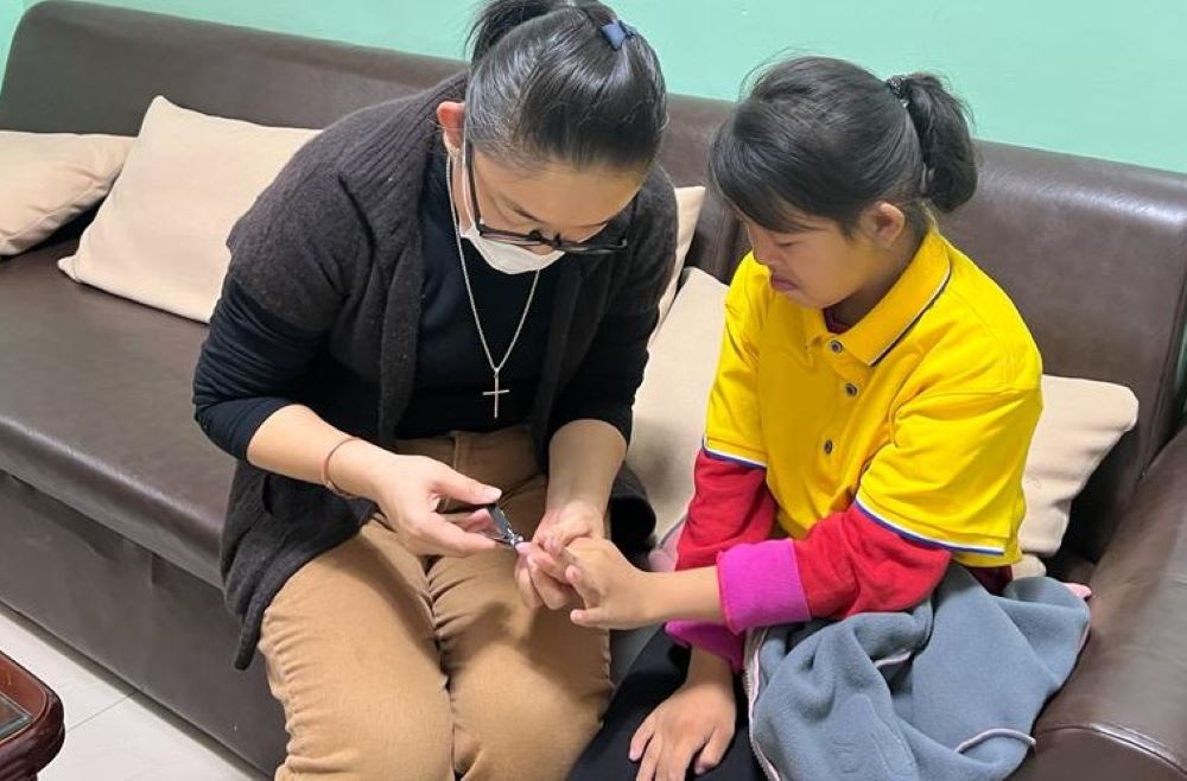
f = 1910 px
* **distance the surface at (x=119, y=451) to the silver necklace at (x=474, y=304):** 55 cm.
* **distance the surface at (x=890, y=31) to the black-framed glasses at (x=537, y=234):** 73 cm.
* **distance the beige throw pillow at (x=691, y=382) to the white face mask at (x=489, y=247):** 42 cm.
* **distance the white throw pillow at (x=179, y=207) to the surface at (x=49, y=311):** 22 cm.
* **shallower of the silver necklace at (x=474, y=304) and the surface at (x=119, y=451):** The silver necklace at (x=474, y=304).
